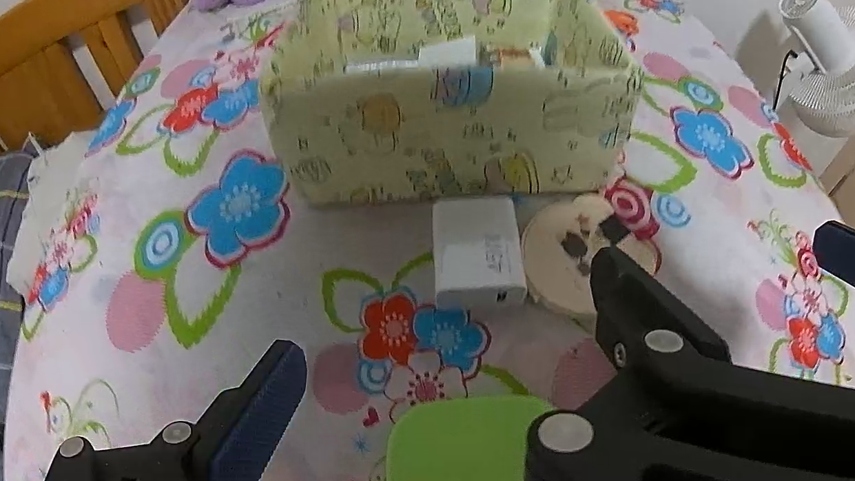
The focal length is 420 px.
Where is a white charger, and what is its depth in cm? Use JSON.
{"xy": [478, 250], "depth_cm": 21.9}
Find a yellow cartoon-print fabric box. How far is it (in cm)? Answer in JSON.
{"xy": [382, 135], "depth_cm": 20.8}
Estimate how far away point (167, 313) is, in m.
0.215
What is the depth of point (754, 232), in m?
0.263
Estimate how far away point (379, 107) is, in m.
0.189
